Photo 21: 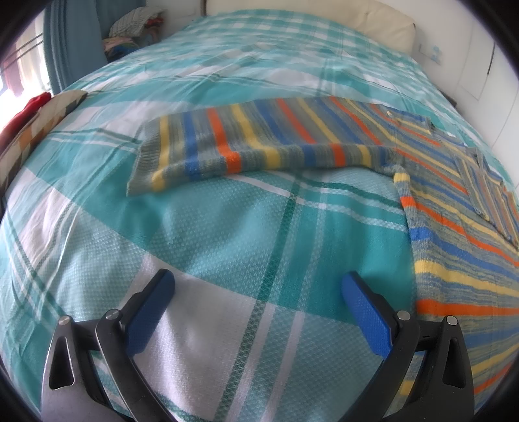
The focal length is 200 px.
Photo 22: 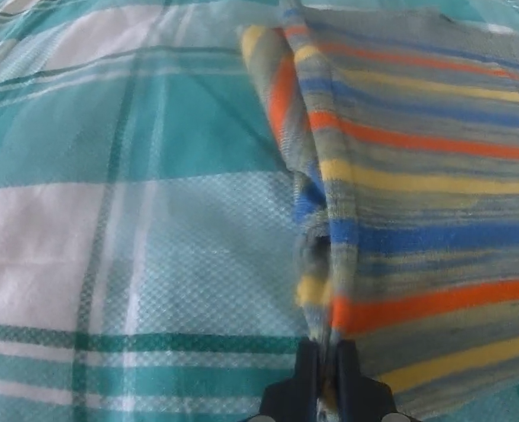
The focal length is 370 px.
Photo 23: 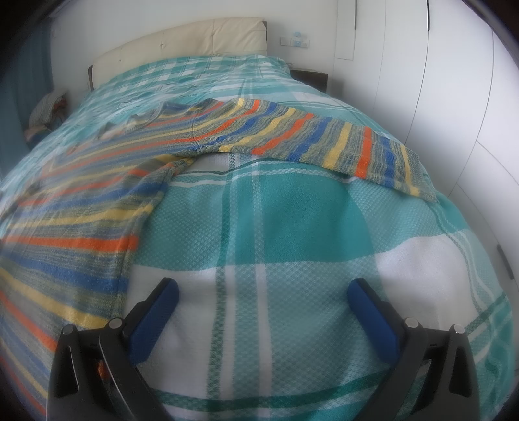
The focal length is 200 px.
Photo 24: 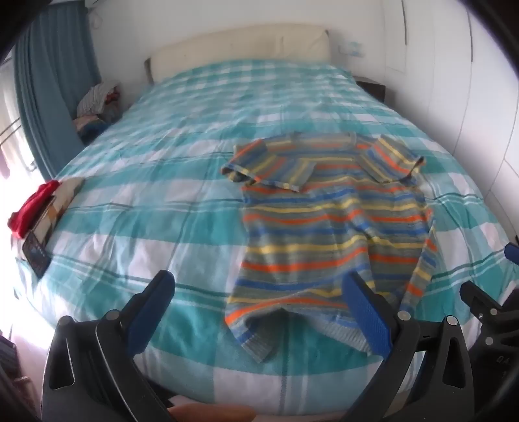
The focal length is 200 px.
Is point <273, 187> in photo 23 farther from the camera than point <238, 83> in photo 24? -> no
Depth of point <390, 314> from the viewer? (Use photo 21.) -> about 6.2 cm
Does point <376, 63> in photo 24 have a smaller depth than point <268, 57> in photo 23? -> no
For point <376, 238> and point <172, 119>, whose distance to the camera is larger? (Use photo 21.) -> point <172, 119>
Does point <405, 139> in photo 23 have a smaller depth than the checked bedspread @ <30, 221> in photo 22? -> no
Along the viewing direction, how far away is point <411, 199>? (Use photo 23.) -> about 14.2 cm
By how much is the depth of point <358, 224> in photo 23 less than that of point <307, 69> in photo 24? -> 107.4 cm
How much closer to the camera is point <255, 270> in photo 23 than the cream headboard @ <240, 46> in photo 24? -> 111.3 cm
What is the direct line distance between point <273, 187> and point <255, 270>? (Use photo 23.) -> about 6.6 cm
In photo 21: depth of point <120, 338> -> about 4.8 cm
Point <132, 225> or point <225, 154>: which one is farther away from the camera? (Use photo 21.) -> point <225, 154>
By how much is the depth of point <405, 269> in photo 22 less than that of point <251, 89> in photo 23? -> 24.8 cm
